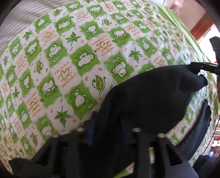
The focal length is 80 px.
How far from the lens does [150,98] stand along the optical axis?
0.12m

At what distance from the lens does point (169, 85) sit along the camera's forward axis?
0.13 meters

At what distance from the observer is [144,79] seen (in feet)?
0.42

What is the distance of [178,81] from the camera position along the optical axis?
0.13 m

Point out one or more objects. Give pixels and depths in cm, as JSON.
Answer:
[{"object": "dark navy pants", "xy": [154, 98], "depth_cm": 12.4}]

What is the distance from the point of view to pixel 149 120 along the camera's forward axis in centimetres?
11.8

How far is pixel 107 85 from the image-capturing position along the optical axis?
0.420ft

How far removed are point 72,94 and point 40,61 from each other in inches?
3.83

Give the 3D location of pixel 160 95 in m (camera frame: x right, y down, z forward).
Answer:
(0.088, 0.006, 0.126)

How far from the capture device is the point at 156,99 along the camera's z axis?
0.408 feet

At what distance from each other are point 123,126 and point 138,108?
4.8 cm

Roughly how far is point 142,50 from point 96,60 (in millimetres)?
95

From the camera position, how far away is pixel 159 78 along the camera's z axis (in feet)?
0.43

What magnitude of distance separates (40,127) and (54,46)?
5.97 inches

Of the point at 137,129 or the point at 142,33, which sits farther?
the point at 142,33

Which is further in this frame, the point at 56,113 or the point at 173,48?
the point at 173,48

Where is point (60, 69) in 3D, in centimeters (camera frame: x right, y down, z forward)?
(-8.0, -3.9, 12.4)
